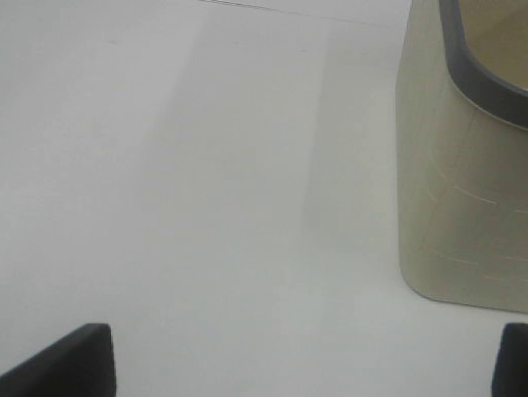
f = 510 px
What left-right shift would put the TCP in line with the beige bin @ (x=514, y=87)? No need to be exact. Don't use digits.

Four inches right

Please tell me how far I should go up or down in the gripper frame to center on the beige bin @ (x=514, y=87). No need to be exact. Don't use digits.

Two inches up

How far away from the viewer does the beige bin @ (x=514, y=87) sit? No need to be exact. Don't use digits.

Ten inches

